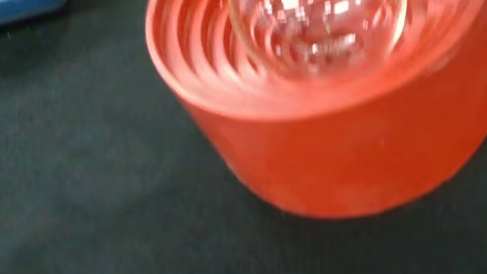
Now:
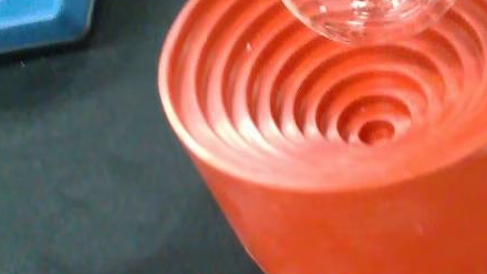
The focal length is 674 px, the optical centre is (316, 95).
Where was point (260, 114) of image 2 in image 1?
[238, 60]
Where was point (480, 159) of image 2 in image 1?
[425, 76]
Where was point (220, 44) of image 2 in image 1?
[196, 0]
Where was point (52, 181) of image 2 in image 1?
[55, 136]
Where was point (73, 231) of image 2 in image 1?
[81, 177]
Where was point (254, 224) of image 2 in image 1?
[243, 151]
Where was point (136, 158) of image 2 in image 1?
[129, 108]
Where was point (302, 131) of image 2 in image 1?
[275, 70]
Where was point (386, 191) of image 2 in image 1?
[351, 109]
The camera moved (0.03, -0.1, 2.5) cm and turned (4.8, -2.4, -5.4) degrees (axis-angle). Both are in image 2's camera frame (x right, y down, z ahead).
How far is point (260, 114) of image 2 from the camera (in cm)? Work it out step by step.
Same point in image 1: (238, 60)
Lens distortion: small
Without the rotation = (238, 60) rotated by (-4.8, 2.4, 5.4) degrees = (268, 111)
Parallax in x = 268 - 260 = 8 px, too small to triangulate
Depth ≈ 16.7 cm
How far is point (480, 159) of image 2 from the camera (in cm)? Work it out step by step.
Same point in image 1: (425, 76)
Lens distortion: small
Without the rotation = (425, 76) rotated by (-4.8, 2.4, 5.4) degrees = (453, 144)
Parallax in x = 453 - 480 = -27 px
Pixels from centre = 453 - 316 = 137 px
Depth = (focal length * move right - pixels from centre * move ahead) / parallax = (674 * 0.03 - 137 * 2.5) / (-27) = (20.22 - 342.5) / (-27) = -322.28 / (-27) = 11.9 cm
